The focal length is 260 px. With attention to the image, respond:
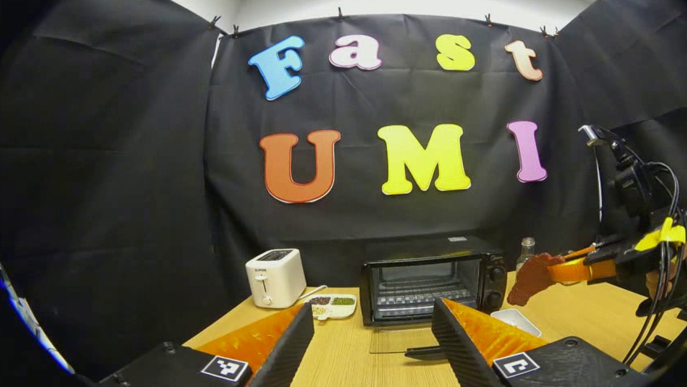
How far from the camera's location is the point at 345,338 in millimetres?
474

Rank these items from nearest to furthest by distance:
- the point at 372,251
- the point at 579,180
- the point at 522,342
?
the point at 522,342 < the point at 372,251 < the point at 579,180

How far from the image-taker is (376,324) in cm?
50.0

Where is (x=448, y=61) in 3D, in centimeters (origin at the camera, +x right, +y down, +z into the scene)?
(43.4, -64.8, 90.5)

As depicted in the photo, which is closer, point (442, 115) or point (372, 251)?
point (372, 251)

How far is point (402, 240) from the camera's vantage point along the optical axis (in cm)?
85.5

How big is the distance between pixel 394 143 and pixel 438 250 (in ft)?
1.623

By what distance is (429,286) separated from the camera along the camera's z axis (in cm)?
61.9

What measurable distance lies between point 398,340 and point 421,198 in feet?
1.810

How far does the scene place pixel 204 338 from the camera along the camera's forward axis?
42.4 cm

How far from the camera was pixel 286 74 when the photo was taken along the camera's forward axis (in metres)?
0.945

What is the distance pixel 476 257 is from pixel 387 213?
42.6 centimetres

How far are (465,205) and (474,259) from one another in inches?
16.78

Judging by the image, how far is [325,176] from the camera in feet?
2.951

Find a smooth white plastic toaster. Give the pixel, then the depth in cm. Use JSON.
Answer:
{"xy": [276, 277], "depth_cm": 62.3}

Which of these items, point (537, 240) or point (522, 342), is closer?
point (522, 342)

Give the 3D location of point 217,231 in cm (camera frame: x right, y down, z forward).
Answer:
(-48.1, 16.3, 89.3)

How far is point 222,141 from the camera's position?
88.0 cm
